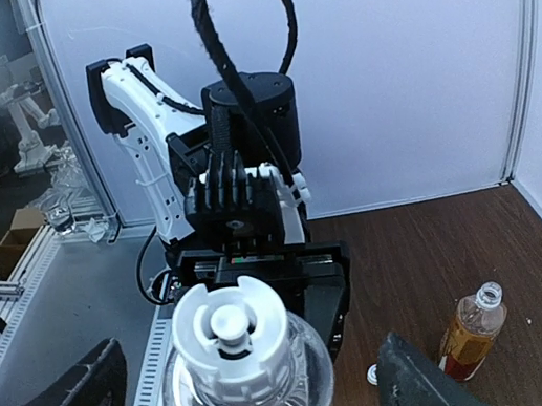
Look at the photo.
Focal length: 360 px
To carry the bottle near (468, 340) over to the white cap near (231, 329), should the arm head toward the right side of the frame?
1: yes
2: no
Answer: 2
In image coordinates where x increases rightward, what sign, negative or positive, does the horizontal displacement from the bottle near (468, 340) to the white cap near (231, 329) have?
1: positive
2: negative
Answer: 2
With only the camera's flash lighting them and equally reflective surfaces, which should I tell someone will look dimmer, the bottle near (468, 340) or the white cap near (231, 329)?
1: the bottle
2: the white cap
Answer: 1
